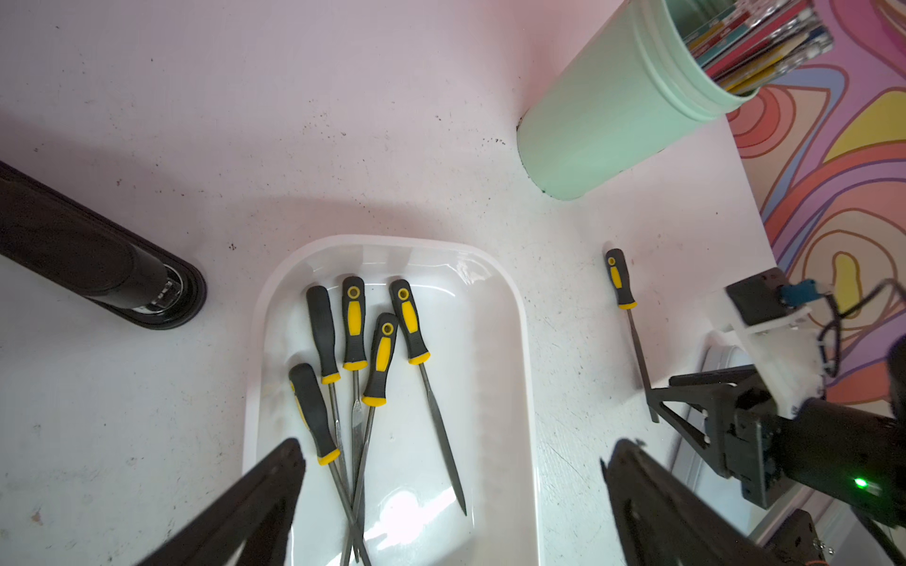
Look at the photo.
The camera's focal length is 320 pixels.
<question>What lateral offset do the fingertips have to make up to be aligned with the storage box at (490, 372)?</question>
<answer>2.8cm right.</answer>
<question>How far ahead of your fingertips is the storage box at (490, 372), counting only the way the gripper faces?</question>
<answer>~13.0cm.</answer>
